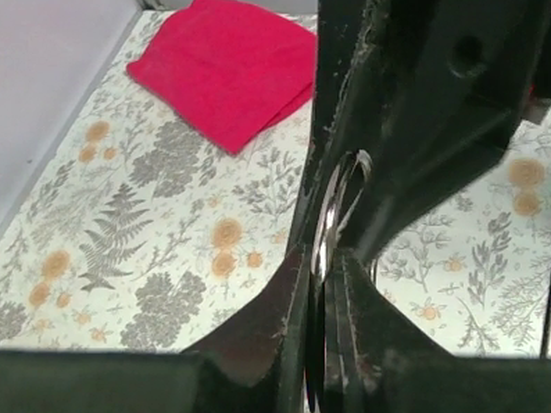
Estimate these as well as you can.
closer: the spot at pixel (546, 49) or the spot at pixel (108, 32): spot at pixel (546, 49)
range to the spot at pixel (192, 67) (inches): 31.9
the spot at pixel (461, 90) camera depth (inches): 5.0
